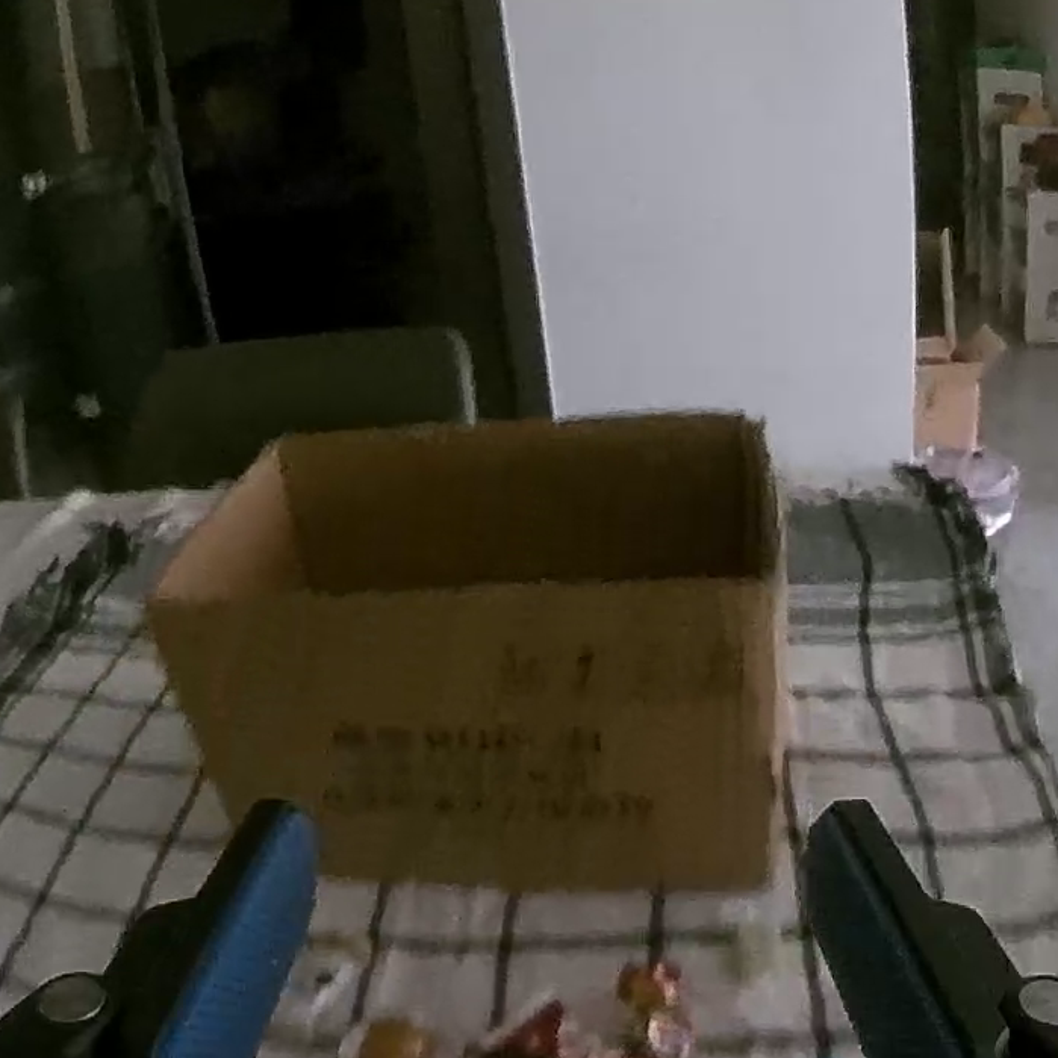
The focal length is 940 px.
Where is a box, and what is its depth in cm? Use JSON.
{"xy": [500, 650], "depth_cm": 31.2}
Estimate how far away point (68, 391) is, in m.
1.886
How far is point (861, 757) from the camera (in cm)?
42.7
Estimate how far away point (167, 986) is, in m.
0.077
